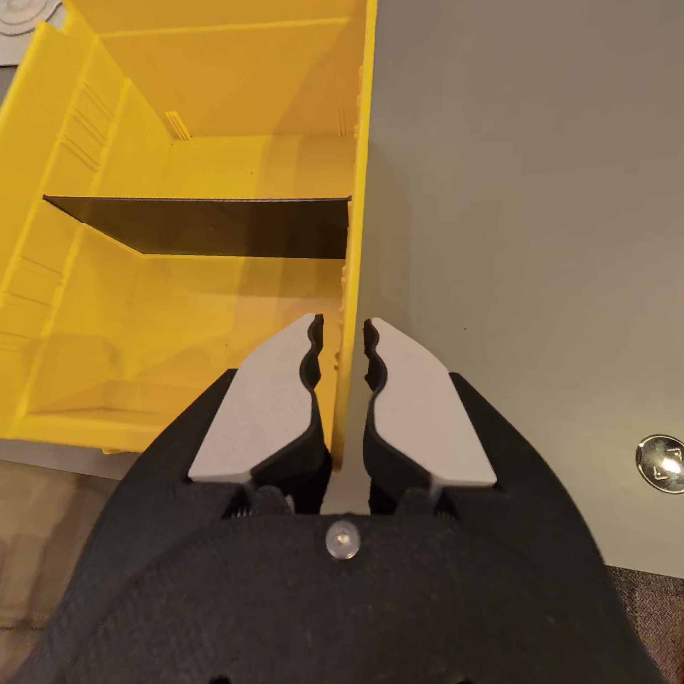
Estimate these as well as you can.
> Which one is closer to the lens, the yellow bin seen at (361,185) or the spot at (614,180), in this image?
the yellow bin seen at (361,185)
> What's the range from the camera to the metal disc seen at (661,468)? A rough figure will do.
18 cm
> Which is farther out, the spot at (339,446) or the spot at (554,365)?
the spot at (554,365)
